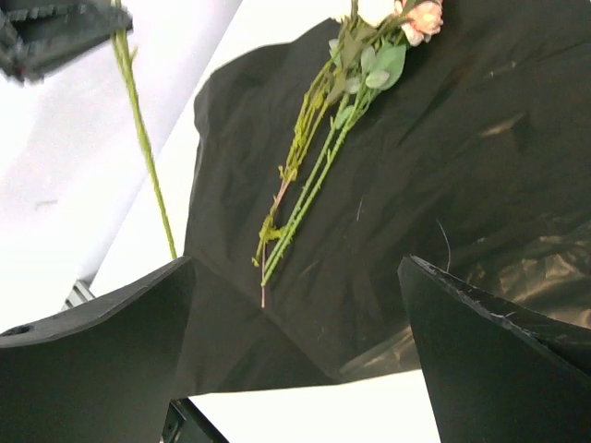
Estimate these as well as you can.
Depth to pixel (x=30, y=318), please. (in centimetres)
67.5
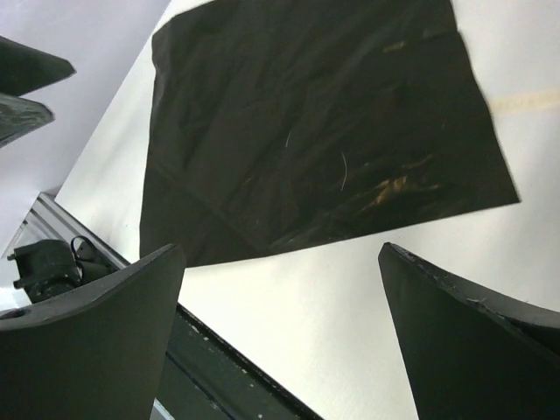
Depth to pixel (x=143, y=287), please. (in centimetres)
10.6
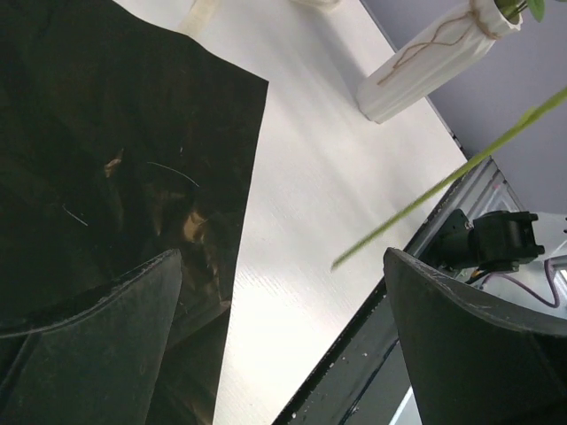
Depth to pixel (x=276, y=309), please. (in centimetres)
43.0
